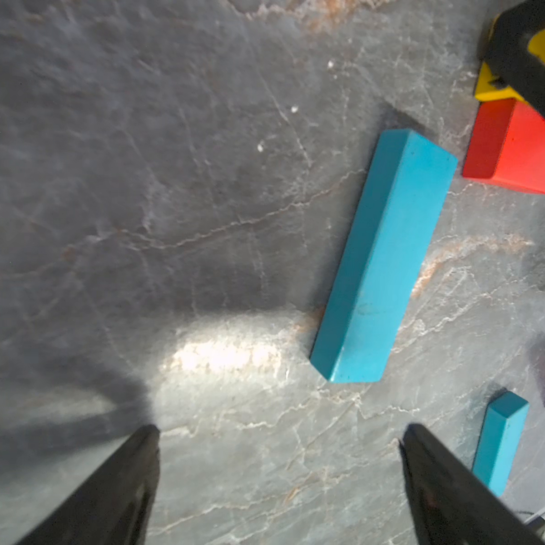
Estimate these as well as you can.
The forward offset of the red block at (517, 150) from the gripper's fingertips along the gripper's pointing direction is 7.6 cm.
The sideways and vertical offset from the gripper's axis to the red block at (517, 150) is 10.4 cm to the right and 7.1 cm up.
